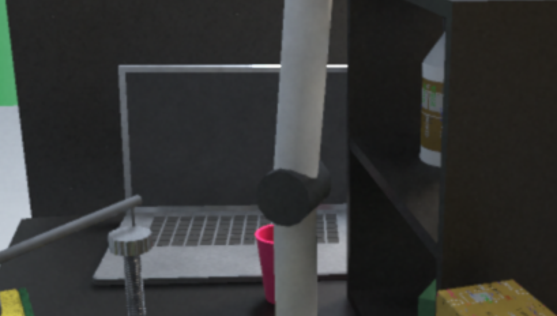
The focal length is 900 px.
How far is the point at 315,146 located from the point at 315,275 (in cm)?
13.6

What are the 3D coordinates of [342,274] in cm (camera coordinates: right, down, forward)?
(8.0, 14.6, 112.3)

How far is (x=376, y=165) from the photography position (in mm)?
903

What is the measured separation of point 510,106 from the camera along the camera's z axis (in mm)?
658

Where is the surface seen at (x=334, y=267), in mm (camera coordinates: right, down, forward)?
(71, 139, 1137)

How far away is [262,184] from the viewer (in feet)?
2.809

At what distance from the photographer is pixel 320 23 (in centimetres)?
80.9

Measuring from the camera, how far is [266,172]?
1.338 metres

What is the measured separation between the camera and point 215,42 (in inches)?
58.13

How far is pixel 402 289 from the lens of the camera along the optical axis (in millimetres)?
1064

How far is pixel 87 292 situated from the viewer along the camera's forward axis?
112.7 cm

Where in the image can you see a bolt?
[131, 249]
